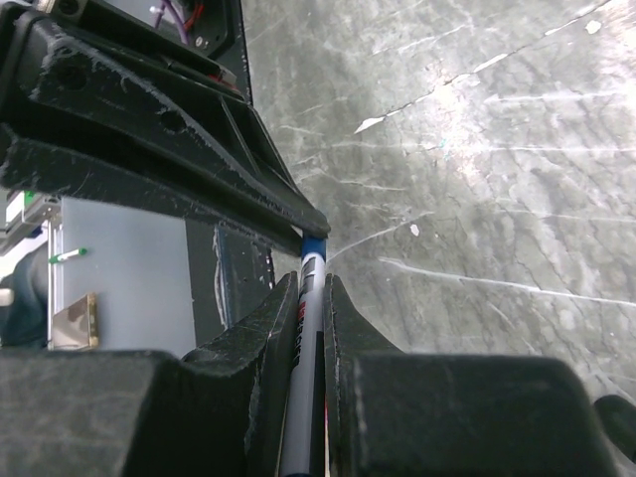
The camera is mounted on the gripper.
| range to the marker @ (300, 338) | 11.7 centimetres |
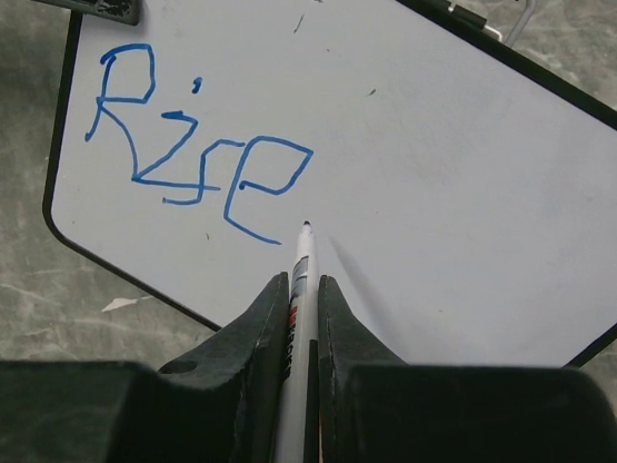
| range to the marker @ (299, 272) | 15.6 centimetres |
